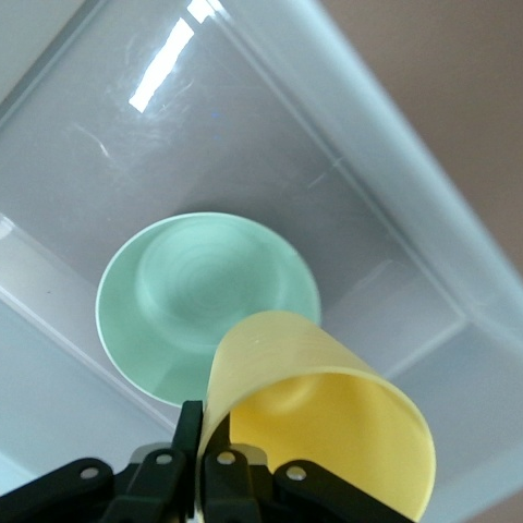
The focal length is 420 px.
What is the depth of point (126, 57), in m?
0.22
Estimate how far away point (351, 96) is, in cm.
22.4
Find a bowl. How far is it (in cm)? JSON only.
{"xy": [206, 305], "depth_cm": 27.1}
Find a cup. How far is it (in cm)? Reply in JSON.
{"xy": [321, 418], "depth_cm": 19.9}
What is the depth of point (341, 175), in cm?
24.3
